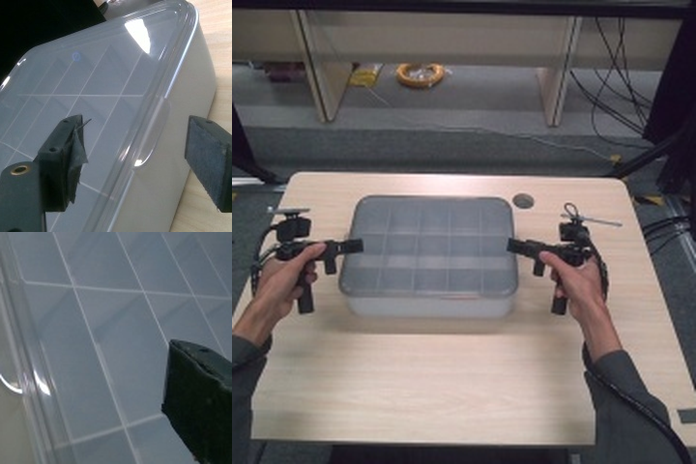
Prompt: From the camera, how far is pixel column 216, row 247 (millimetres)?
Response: 307

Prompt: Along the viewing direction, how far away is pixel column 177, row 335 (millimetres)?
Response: 225

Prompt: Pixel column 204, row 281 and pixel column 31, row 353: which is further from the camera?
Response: pixel column 204, row 281

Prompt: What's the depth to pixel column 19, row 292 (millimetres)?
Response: 115

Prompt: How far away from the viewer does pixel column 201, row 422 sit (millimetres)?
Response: 84

